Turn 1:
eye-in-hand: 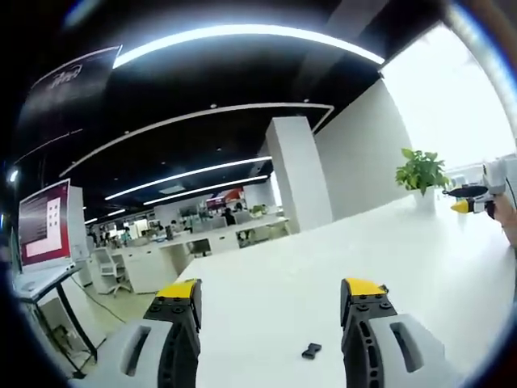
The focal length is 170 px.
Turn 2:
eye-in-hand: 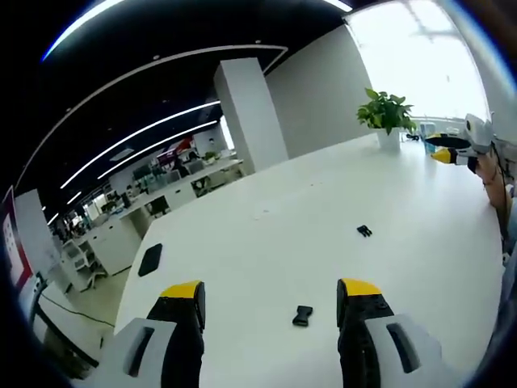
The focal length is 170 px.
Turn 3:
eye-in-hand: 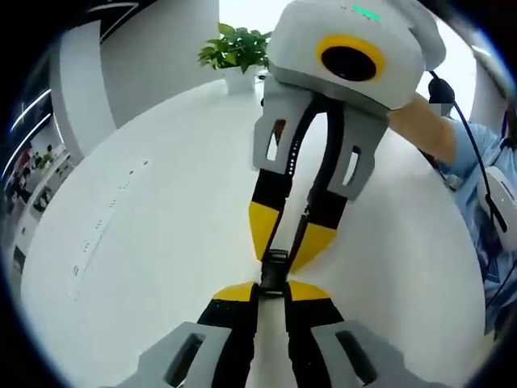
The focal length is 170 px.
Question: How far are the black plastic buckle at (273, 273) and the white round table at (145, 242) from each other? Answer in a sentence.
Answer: The Euclidean distance from the black plastic buckle at (273, 273) to the white round table at (145, 242) measures 0.4 feet.

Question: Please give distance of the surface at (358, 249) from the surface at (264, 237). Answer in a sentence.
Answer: The actual distance between the surface at (358, 249) and the surface at (264, 237) is close to 0.3 feet.

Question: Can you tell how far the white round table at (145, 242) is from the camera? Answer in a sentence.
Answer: The depth at the white round table at (145, 242) is 0.5 feet.

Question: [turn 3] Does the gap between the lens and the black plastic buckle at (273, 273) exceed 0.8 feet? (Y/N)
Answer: N

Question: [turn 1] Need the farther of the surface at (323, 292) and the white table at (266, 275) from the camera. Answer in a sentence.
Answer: Of the surface at (323, 292) and the white table at (266, 275), the one farther from the camera is the white table at (266, 275).

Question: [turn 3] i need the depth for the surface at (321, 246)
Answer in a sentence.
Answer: From where the picture was taken, the surface at (321, 246) is about 0.4 feet away.

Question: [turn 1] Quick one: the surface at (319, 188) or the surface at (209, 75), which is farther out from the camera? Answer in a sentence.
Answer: Given the surface at (209, 75) and the surface at (319, 188), the farther one from the lens is the surface at (319, 188).

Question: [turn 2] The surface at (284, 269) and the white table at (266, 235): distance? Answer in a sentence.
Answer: The vector from the surface at (284, 269) to the white table at (266, 235) has a length of 0.4 feet.

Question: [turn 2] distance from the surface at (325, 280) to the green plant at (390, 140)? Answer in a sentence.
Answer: The distance of the surface at (325, 280) from the green plant at (390, 140) is about 3.0 feet.

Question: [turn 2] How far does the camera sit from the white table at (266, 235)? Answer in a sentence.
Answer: The camera sees the white table at (266, 235) at a depth of 1.3 feet.

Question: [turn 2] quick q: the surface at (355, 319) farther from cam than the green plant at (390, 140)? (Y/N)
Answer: N

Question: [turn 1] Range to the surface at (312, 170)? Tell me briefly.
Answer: The depth at the surface at (312, 170) is 9.1 feet.

